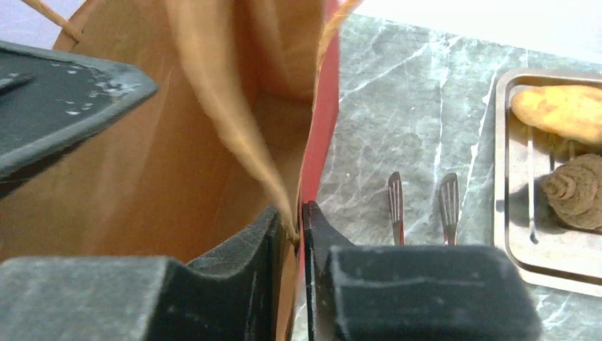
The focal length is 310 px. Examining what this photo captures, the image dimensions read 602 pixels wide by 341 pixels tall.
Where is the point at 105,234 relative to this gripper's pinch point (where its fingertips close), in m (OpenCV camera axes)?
(-0.116, 0.021, 0.036)

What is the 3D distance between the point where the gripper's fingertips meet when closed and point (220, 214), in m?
0.205

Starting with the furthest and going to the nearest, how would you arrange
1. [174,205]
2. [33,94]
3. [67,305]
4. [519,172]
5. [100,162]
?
[519,172] → [174,205] → [100,162] → [33,94] → [67,305]

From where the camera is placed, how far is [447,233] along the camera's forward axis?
34.0 centimetres

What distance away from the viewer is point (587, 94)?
0.331 m

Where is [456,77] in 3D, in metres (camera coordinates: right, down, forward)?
(0.196, -0.121, 0.402)

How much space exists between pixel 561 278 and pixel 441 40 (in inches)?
12.57

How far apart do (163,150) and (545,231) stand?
385mm

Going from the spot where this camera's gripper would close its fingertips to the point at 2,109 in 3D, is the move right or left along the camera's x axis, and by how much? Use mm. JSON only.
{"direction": "left", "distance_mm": 80}

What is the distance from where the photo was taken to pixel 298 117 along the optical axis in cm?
38.2

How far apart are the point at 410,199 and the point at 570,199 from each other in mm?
145

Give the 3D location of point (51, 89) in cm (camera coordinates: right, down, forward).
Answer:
(-7.9, -2.5, 9.4)

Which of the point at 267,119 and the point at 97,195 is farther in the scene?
the point at 267,119

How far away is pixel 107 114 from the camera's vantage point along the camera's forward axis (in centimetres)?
10.0

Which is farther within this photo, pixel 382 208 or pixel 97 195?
pixel 382 208

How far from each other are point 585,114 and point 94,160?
0.449 meters

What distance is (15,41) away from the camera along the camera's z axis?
1.160 feet

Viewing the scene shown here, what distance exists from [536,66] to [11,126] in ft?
1.652

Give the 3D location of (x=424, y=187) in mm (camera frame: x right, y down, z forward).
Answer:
(138, 21, 360)

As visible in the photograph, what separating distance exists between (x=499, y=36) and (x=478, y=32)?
0.088 ft

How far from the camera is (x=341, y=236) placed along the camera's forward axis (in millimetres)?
97

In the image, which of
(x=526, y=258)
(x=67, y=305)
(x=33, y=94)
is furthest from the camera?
(x=526, y=258)

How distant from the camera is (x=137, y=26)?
18.6 centimetres

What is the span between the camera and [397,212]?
35.3 cm

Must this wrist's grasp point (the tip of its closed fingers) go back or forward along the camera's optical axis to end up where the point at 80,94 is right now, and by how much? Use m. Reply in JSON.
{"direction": "back", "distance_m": 0.052}

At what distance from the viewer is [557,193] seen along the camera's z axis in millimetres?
282

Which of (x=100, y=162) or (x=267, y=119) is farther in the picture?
(x=267, y=119)
